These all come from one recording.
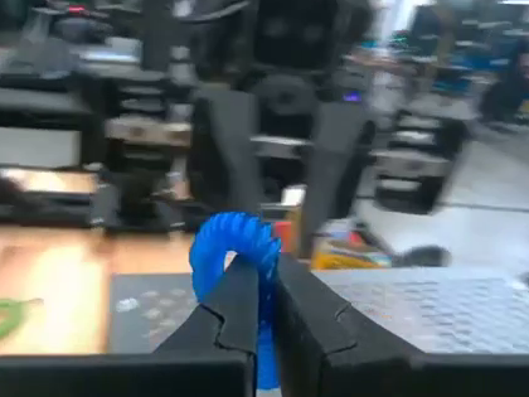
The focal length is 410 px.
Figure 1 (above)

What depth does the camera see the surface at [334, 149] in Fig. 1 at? about 183 mm
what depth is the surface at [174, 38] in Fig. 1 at about 477 mm
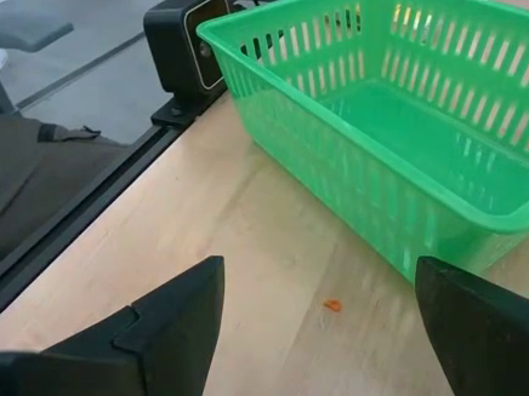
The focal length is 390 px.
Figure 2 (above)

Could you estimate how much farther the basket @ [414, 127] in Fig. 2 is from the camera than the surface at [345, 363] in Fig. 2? about 83 mm
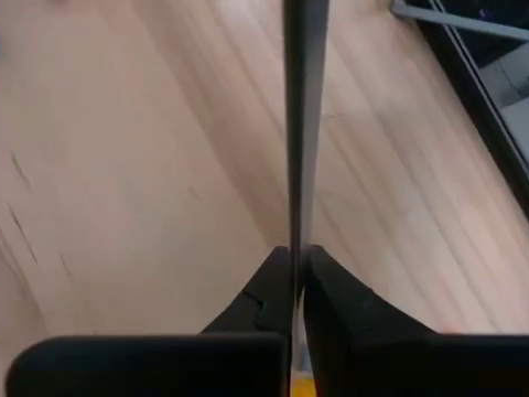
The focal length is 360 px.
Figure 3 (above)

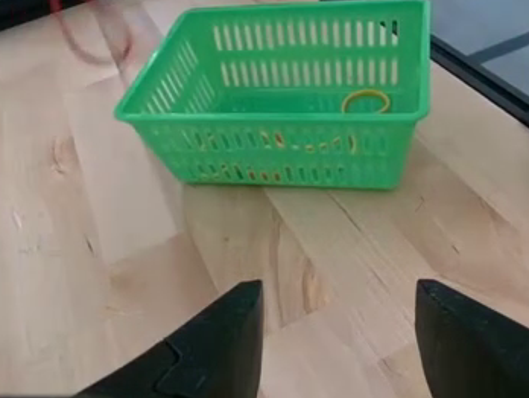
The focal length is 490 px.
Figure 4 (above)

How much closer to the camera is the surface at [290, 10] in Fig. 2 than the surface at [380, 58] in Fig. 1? 4298 mm
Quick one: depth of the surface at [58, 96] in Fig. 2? about 1882 mm
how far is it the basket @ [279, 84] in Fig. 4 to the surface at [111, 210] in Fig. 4 about 134 mm
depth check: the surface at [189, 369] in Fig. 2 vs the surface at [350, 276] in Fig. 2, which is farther the surface at [350, 276] in Fig. 2
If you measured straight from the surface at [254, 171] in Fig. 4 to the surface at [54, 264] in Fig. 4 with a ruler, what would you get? about 118 mm
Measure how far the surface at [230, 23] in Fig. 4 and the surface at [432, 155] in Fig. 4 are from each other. about 151 mm
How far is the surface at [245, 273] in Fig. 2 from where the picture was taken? about 146 mm
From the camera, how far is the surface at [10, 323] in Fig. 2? about 143 mm
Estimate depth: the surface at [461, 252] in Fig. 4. about 223 mm
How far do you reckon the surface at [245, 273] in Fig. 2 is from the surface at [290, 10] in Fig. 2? about 128 mm
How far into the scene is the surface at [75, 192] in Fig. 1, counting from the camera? about 595 mm
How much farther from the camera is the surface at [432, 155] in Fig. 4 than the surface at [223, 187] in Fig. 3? 81 mm
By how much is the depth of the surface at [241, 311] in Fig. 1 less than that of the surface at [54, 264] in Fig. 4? 196 mm
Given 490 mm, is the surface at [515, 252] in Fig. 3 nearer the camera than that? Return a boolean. true
